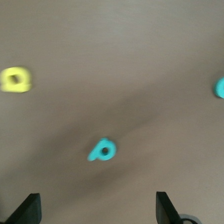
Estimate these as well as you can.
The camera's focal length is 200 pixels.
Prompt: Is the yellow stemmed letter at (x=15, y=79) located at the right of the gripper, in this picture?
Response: no

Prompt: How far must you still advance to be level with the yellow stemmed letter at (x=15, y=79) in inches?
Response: 2 inches

